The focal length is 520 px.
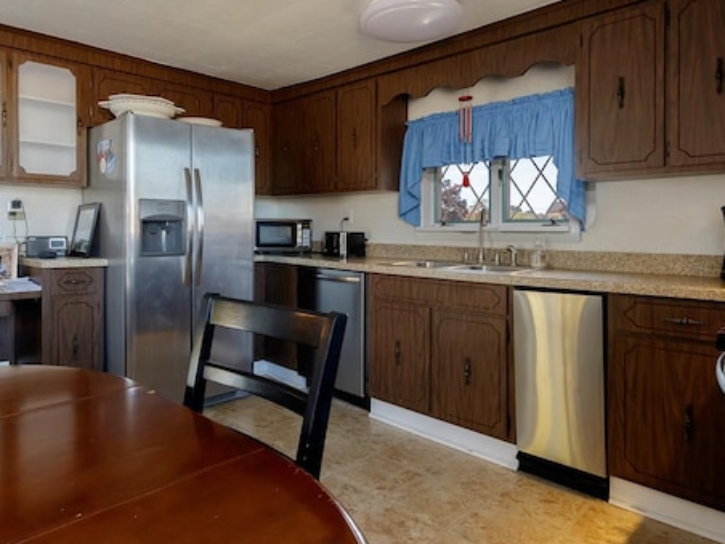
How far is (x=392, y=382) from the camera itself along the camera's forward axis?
3.15 meters

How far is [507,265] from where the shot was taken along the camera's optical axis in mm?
3252

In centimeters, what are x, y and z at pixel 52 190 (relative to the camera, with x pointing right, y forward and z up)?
(-210, 334, 55)

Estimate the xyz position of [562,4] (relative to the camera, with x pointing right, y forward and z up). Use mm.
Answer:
(1031, 2702, 1395)

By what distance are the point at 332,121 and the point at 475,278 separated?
1.93 meters

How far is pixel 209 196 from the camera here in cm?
337

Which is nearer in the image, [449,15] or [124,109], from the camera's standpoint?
[449,15]

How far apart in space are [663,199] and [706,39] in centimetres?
75

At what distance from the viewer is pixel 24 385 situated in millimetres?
1168

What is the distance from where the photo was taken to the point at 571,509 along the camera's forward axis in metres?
2.29

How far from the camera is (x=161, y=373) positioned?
126 inches

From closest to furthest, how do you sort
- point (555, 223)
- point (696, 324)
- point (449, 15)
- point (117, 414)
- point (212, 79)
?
point (117, 414), point (696, 324), point (449, 15), point (555, 223), point (212, 79)

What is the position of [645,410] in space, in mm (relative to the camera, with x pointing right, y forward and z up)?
(1147, 2207, -559)

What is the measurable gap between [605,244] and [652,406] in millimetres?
996

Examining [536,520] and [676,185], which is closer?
[536,520]

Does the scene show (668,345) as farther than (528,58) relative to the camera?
No

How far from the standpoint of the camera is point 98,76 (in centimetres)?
331

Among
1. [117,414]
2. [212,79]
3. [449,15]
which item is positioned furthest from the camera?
[212,79]

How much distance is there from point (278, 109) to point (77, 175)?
70.5 inches

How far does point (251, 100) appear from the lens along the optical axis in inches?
168

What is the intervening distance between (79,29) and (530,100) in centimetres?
272

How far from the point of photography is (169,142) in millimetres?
3137

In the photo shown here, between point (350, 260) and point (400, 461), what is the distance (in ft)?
4.70
